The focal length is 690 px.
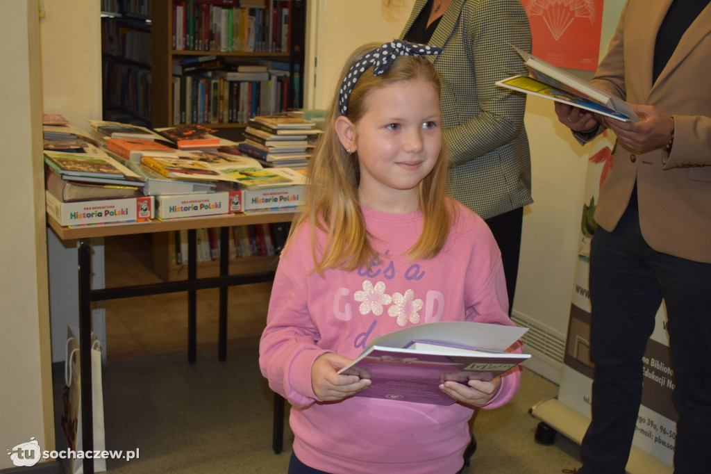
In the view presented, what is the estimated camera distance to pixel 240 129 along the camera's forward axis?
173 inches

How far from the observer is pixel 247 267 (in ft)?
13.6

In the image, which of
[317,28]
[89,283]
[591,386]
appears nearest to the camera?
[89,283]

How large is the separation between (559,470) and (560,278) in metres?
0.87

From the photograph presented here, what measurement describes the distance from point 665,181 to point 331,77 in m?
1.93

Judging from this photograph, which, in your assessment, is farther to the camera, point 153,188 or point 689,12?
point 153,188

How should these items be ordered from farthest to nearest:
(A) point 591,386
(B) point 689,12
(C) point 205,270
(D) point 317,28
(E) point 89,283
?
1. (C) point 205,270
2. (D) point 317,28
3. (A) point 591,386
4. (E) point 89,283
5. (B) point 689,12

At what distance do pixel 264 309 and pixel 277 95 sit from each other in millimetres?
1470

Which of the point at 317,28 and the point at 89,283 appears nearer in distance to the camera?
the point at 89,283

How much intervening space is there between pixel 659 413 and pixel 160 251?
279 cm

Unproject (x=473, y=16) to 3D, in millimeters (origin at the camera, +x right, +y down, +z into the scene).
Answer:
(315, -591, 1862)

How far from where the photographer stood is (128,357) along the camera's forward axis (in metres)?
3.03

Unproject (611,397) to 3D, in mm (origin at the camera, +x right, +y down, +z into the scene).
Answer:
(714, 448, 1938)

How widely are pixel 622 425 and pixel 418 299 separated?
1.05 metres

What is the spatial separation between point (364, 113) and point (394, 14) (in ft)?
7.35

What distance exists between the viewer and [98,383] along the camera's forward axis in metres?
2.15

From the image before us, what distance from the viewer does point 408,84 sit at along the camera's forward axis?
122 centimetres

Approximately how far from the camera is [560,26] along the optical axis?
105 inches

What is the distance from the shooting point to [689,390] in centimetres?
172

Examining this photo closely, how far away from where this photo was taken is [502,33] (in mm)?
1821

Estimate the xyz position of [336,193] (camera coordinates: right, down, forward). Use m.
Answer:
(-0.04, -0.08, 1.31)

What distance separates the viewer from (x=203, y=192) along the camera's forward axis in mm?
2139

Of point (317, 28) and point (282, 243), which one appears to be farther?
point (317, 28)
